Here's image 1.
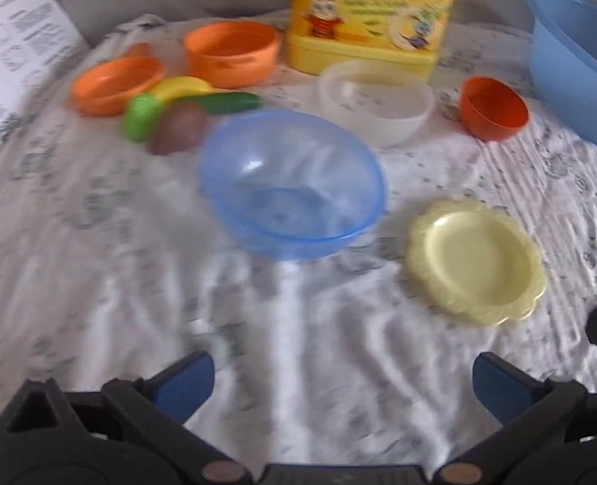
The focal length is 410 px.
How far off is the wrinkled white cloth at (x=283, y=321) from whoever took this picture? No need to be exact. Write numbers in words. Twenty-one centimetres
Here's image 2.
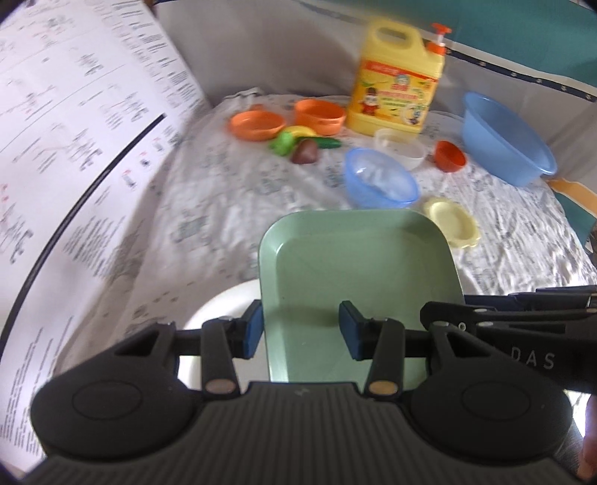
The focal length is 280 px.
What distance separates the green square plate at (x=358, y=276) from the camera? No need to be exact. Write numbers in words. Eighteen centimetres
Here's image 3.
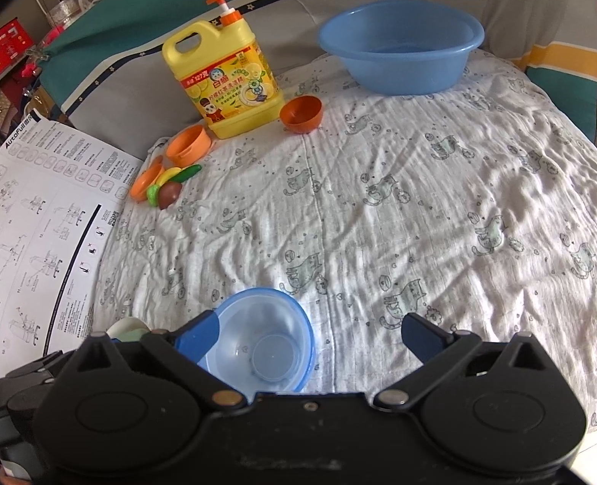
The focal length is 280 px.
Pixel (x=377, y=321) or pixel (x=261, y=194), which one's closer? Pixel (x=377, y=321)
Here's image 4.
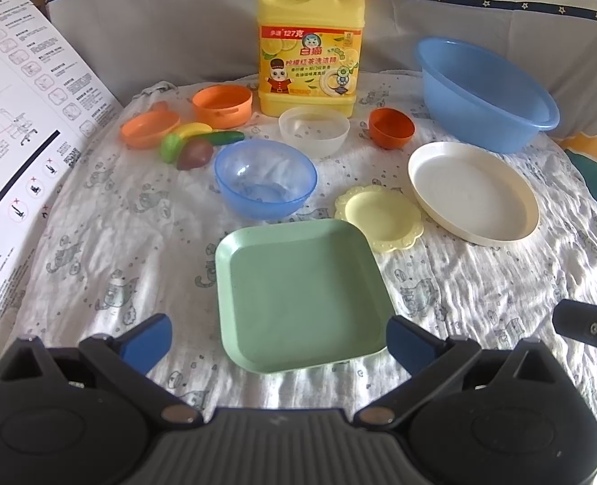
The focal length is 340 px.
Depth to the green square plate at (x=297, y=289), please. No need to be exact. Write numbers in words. Twenty-nine centimetres
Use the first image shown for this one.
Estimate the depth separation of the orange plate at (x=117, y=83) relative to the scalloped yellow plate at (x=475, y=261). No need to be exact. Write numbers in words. Eleven centimetres
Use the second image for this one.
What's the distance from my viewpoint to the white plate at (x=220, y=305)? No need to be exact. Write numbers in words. Twenty-three centimetres
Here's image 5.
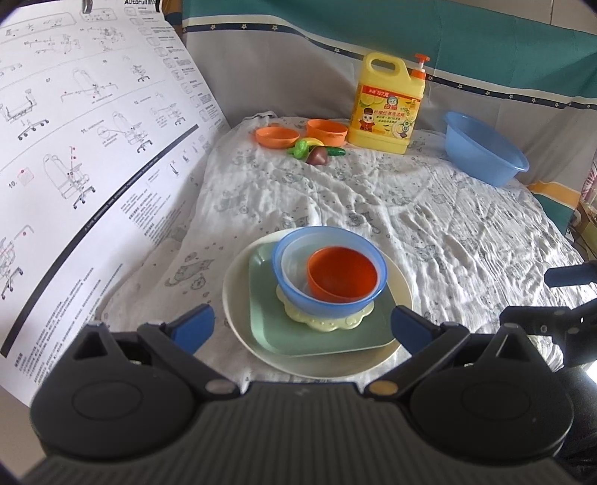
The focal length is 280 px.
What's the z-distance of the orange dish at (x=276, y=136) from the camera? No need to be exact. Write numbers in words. Fifty-seven centimetres
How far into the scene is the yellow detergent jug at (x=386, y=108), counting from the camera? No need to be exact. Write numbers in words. Fifty-four centimetres
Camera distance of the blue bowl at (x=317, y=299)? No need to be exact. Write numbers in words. Twenty-three centimetres
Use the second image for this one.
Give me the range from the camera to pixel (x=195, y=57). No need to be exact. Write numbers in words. Fifty-three centimetres
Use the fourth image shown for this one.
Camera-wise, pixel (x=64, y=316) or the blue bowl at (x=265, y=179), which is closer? Pixel (x=64, y=316)
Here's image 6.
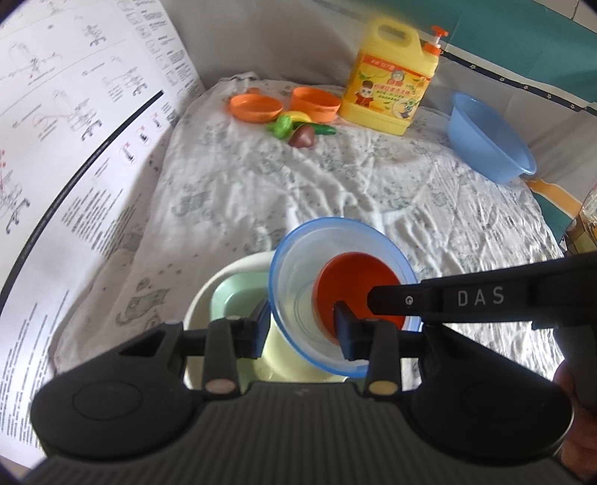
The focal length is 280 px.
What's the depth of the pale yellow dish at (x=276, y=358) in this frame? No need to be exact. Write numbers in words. Twenty-one centimetres
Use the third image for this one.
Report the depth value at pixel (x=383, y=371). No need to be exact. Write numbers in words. Twenty centimetres
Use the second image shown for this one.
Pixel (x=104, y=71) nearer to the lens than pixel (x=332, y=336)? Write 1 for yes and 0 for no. 0
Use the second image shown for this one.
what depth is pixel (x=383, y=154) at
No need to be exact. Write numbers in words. Thirty-seven centimetres
